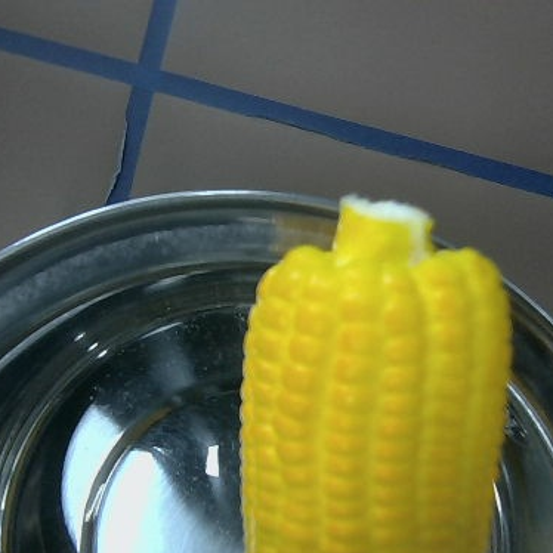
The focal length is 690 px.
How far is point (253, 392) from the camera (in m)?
0.147
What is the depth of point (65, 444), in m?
0.263
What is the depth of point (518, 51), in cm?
31.2
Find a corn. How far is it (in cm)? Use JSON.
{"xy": [377, 343], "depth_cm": 13.3}
